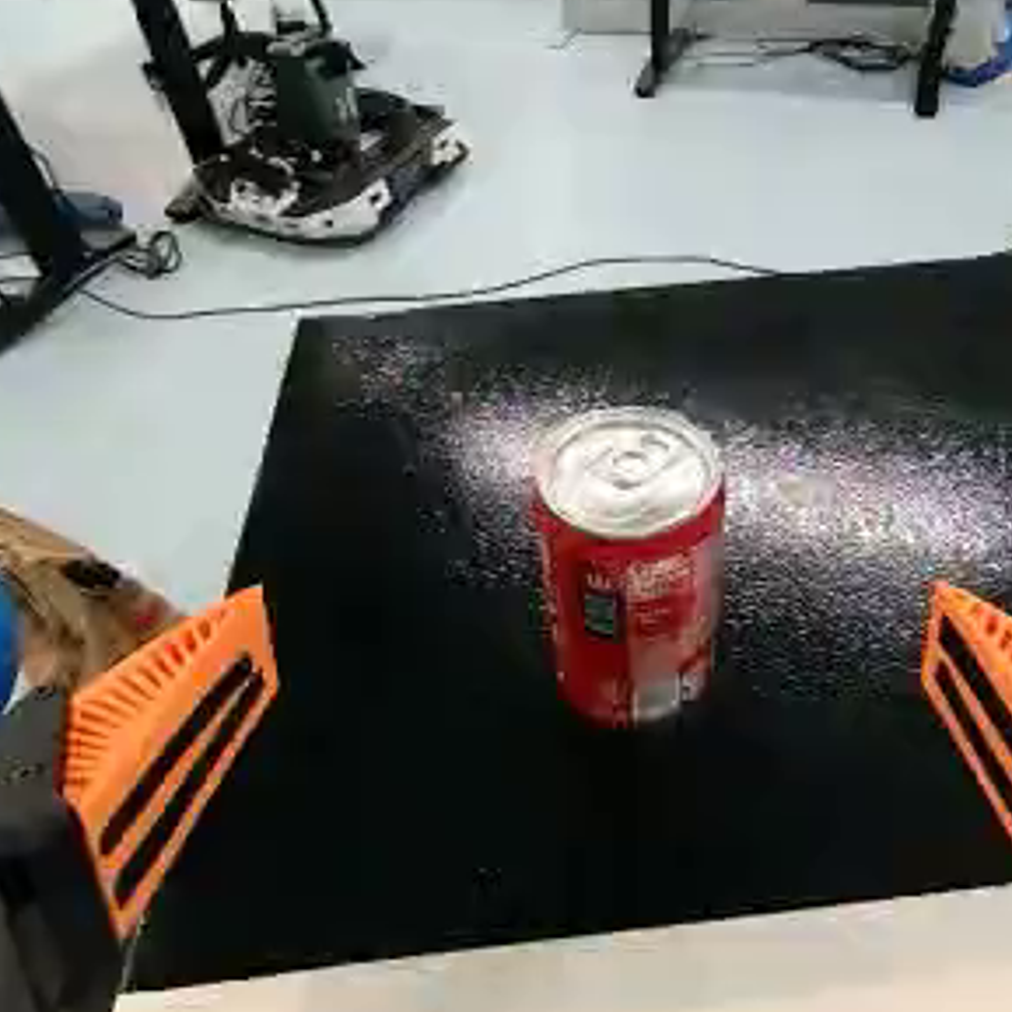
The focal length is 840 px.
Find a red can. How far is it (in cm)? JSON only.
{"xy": [635, 586], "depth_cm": 24.3}
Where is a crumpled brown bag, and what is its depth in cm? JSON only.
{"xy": [40, 579], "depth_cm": 99.8}
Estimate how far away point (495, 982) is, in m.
0.239
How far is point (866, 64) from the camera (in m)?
2.766
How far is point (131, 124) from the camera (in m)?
2.753
